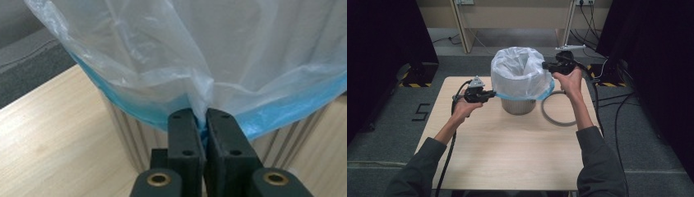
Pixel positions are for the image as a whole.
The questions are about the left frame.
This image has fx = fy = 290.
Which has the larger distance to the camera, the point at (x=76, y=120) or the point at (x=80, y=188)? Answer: the point at (x=76, y=120)
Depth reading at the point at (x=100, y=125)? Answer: approx. 30.0 cm
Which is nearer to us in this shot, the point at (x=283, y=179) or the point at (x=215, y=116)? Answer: the point at (x=283, y=179)
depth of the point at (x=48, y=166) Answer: approx. 26.8 cm
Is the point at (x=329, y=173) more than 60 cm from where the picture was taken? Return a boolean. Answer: false
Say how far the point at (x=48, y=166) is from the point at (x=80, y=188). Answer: approx. 4.2 cm
